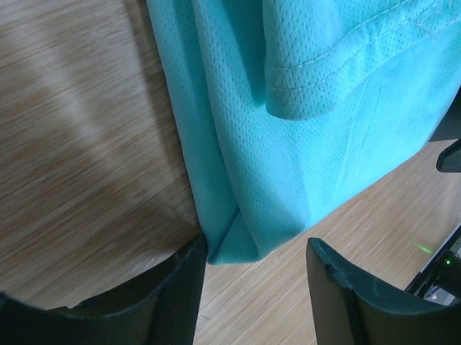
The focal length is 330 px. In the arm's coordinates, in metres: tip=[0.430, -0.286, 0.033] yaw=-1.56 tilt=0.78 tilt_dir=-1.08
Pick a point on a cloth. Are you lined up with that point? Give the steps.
Cloth: pixel (303, 98)
Spot straight below the gripper: (257, 238)
Gap right in the image ≈ -0.007 m (as if seen from straight overhead; perspective puts the point's pixel right of the landing spot)
Gap up in the image ≈ 0.070 m
Image right, in the arm's axes = (cos(yaw), sin(yaw)) = (cos(-1.56), sin(-1.56)) = (0.011, -1.000)
Image up, in the arm's axes = (-sin(yaw), cos(yaw)) = (1.000, 0.011)
Move = gap right × image right + gap up × image up = -0.007 × (0.011, -1.000) + 0.070 × (1.000, 0.011) = (0.070, 0.008) m
Target = tip + move = (0.430, -0.286) + (0.070, 0.008) = (0.500, -0.278) m
Distance to move = √(0.070² + 0.008²) = 0.070 m
Lined up (within 0.02 m)? 0.070 ≥ 0.02, so no
